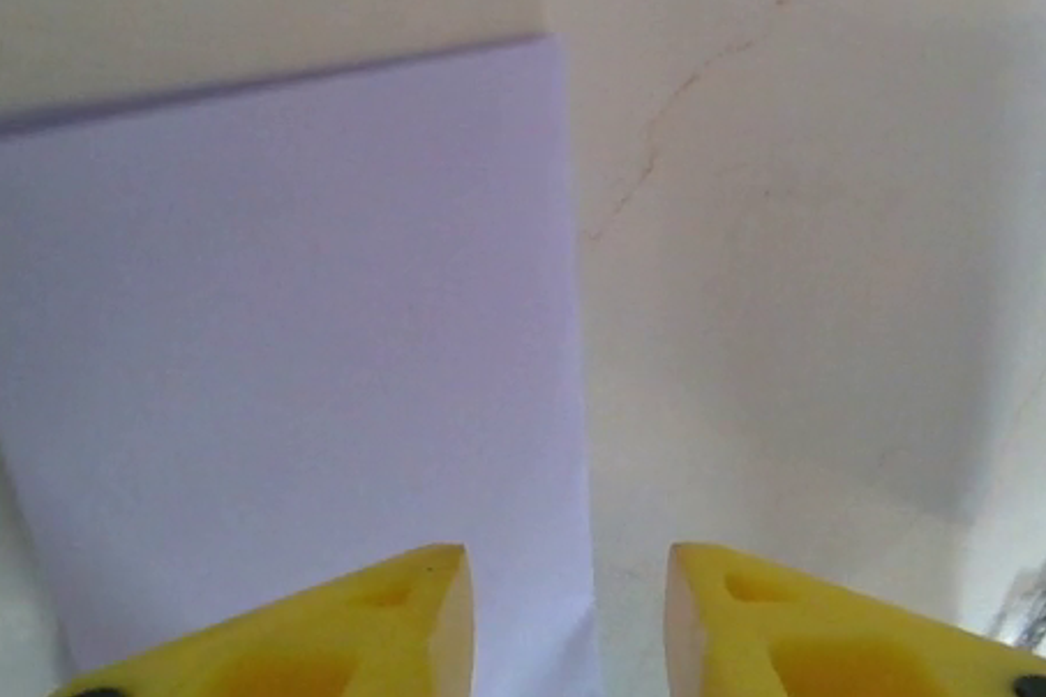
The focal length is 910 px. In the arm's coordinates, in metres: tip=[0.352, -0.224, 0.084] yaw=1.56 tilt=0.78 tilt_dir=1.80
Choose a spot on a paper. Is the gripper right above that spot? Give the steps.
Paper: at (275, 349)
Going straight down, the gripper lands at: (268, 397)
Offset right in the picture ≈ 0.002 m
Offset up in the picture ≈ 0.008 m
Picture right, in the arm's axes = (cos(yaw), sin(yaw)) = (cos(1.56), sin(1.56)) = (0.011, 1.000)
Picture up, in the arm's axes = (-sin(yaw), cos(yaw)) = (-1.000, 0.011)
Move = offset right * picture right + offset up * picture up = 0.002 * (0.011, 1.000) + 0.008 * (-1.000, 0.011) = (-0.008, 0.002) m
Goal = tip + move = (0.352, -0.224) + (-0.008, 0.002) = (0.344, -0.222) m
Length of the move = sqrt((-0.008)^2 + 0.002^2) = 0.008 m
Lined up (within 0.02 m)? 0.008 < 0.02, so yes
